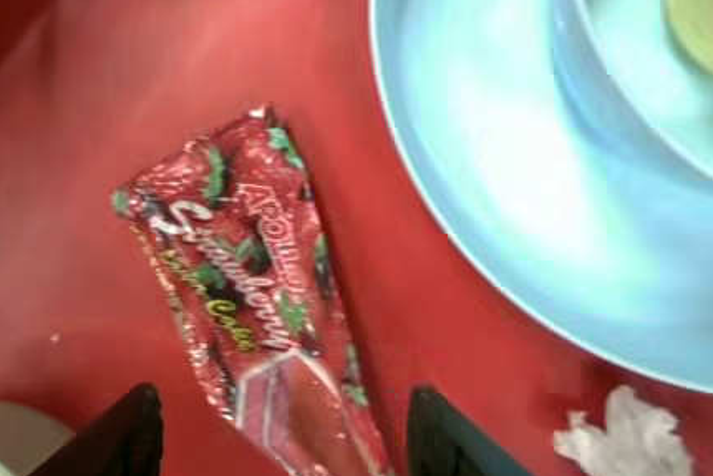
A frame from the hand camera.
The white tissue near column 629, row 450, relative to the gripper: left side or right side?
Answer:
right
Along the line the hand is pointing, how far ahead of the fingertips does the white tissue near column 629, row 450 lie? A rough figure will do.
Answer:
1 in
